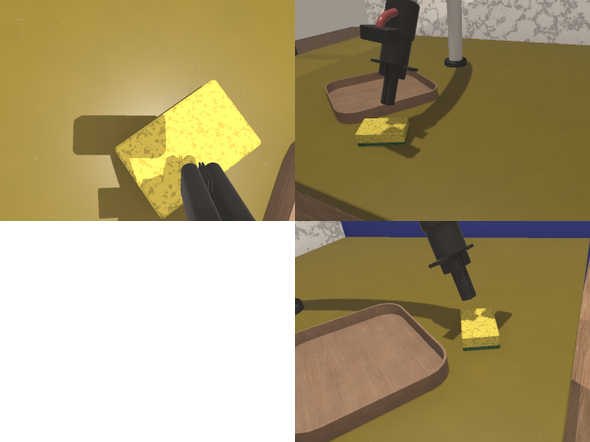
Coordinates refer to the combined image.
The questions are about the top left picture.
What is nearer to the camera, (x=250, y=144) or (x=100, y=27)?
(x=250, y=144)

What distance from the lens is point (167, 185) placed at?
173mm

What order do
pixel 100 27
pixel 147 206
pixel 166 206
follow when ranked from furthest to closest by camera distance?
1. pixel 100 27
2. pixel 147 206
3. pixel 166 206

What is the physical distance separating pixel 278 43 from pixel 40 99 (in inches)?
9.28

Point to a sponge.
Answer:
(184, 142)

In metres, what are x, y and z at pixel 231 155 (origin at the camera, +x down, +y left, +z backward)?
(0.035, -0.066, -0.178)

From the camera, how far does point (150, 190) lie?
0.172 meters

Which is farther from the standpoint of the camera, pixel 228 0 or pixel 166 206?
pixel 228 0

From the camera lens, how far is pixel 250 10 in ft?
0.745

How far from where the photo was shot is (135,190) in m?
0.201

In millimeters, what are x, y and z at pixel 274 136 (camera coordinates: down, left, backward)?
(25, -120, -211)

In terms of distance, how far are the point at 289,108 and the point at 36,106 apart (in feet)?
0.779

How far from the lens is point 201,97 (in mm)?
183

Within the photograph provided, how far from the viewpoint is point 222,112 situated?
0.596 feet

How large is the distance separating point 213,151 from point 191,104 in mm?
40

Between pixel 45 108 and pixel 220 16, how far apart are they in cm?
19.1

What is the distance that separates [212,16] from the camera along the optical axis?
0.225m

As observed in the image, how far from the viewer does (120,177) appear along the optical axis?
0.663ft
